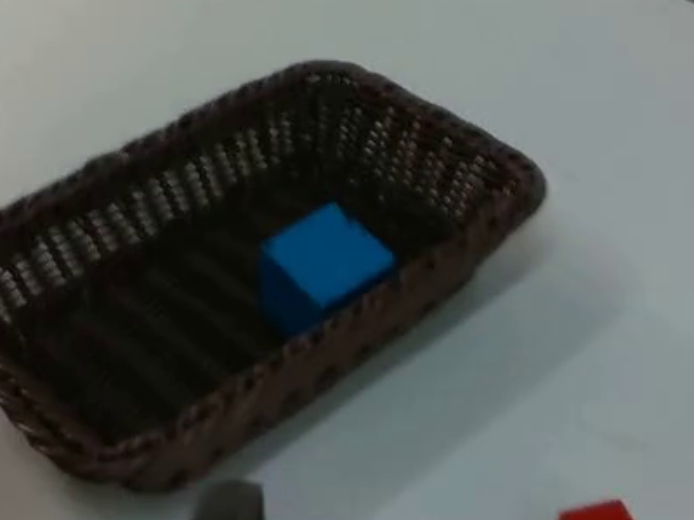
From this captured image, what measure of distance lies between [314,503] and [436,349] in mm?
115

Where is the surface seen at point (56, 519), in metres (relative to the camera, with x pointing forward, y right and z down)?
(0.480, -0.133, 0.119)

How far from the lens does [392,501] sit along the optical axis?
489 millimetres

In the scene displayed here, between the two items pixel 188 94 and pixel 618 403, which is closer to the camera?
pixel 618 403

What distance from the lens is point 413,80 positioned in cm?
74.1

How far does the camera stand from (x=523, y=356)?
556 mm

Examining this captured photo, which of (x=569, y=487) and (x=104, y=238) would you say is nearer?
(x=569, y=487)

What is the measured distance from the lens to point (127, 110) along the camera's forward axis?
0.715m

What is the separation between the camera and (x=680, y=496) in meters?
0.495

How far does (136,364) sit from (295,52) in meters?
0.314

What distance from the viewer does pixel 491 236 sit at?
523 millimetres

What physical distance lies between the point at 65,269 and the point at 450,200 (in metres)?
0.217

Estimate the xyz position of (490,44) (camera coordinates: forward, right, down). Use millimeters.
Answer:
(774, 103, -156)

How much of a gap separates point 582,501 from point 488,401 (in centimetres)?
6.8

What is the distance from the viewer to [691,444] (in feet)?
1.696

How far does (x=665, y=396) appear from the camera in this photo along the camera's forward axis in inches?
21.21

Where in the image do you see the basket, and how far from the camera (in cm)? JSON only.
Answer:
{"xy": [424, 125], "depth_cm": 60.2}
